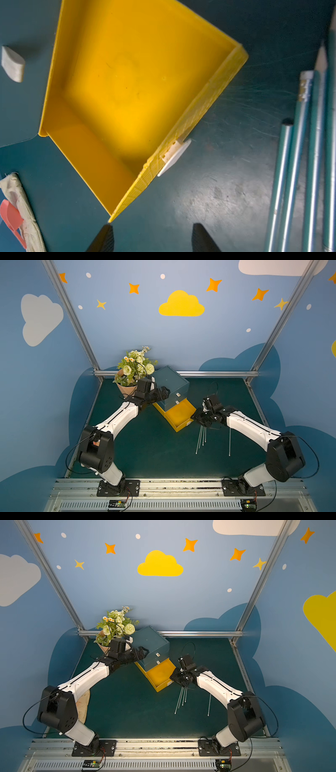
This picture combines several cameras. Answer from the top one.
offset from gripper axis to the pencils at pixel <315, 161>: 120 millimeters to the right / 13 millimeters up.
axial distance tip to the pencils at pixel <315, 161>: 53 millimeters.
